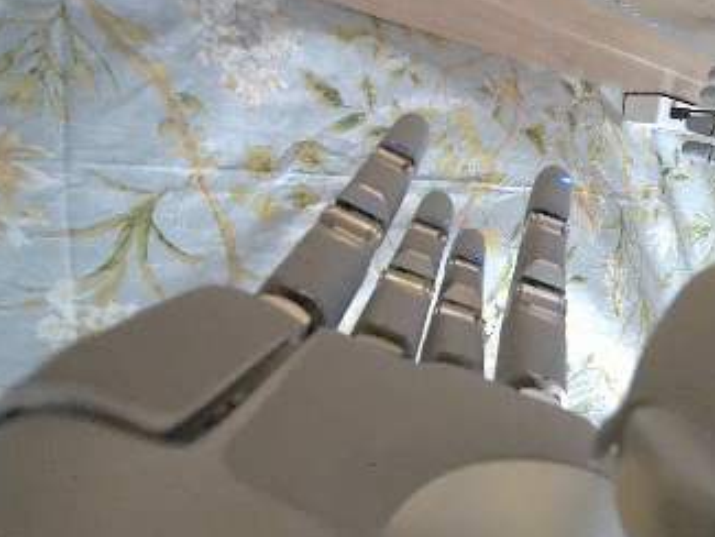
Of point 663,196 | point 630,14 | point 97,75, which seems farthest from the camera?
point 663,196

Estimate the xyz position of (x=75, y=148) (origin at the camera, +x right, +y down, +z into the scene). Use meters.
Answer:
(-0.223, -0.094, 0.488)

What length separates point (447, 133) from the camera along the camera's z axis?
589 mm

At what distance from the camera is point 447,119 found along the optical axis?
58.7 cm

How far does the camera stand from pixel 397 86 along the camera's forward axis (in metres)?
0.561

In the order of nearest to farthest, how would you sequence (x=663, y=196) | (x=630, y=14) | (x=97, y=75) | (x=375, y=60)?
(x=630, y=14) → (x=97, y=75) → (x=375, y=60) → (x=663, y=196)

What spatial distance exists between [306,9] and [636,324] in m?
0.678

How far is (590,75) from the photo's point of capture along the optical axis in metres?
0.666

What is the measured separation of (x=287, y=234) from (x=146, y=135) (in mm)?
146

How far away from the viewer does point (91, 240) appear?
51.2 centimetres

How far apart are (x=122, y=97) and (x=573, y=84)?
0.580 m

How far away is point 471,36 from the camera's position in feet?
1.833

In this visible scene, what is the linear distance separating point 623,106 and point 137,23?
0.704 m

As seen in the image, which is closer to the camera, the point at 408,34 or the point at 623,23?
the point at 623,23

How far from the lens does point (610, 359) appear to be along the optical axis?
0.763m

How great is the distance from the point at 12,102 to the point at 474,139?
428mm

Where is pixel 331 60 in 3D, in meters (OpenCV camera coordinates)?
(-0.022, -0.202, 0.534)

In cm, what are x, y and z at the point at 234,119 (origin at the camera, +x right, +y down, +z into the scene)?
(-11.0, -13.3, 51.9)

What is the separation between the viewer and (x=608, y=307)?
721mm

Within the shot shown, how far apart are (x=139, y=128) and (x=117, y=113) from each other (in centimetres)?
1.8

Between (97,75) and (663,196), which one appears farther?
(663,196)

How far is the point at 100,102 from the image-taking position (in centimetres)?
48.4

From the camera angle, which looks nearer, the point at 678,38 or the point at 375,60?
the point at 678,38
